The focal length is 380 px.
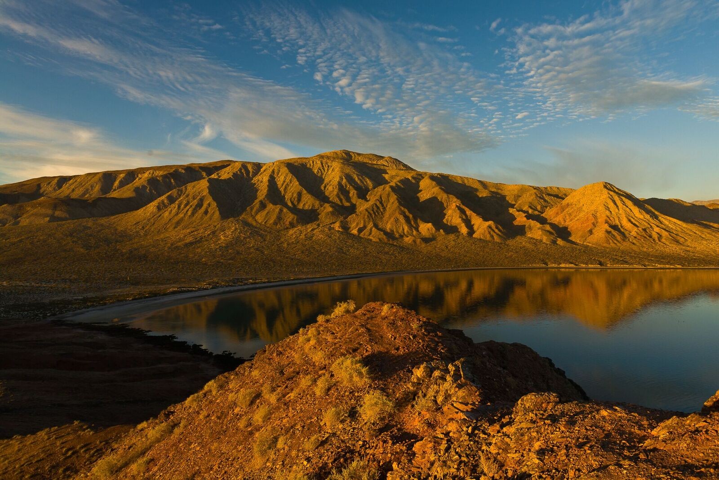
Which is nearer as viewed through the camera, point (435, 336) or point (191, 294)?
point (435, 336)

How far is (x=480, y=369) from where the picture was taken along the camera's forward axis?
1152 centimetres

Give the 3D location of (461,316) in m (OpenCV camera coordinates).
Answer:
(11.79, 8.81, 43.66)

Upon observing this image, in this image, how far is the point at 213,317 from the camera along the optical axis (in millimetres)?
46500

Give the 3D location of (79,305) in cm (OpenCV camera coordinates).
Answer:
(-3841, 895, 5197)

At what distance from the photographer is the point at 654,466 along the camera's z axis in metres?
5.45

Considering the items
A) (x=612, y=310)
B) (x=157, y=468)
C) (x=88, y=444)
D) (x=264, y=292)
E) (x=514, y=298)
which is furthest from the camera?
(x=264, y=292)

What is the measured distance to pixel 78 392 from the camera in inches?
787

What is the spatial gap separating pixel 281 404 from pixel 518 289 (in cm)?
5943

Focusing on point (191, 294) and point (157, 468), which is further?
point (191, 294)

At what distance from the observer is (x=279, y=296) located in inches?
2408

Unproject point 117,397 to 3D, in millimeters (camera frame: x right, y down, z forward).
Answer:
(-12831, 8301, 20031)

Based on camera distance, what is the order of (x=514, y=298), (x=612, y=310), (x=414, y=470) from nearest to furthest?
(x=414, y=470), (x=612, y=310), (x=514, y=298)

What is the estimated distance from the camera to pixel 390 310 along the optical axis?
1538 cm

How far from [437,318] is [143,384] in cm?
2958

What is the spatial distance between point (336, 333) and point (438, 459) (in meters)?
7.76

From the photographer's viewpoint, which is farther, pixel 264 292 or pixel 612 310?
pixel 264 292

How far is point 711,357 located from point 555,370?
20.3 m

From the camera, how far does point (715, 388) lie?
2180 centimetres

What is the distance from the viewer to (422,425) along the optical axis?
8.55 metres

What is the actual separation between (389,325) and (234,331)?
3022 centimetres

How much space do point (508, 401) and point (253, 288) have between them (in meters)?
64.8

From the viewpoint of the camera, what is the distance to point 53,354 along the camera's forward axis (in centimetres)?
2645
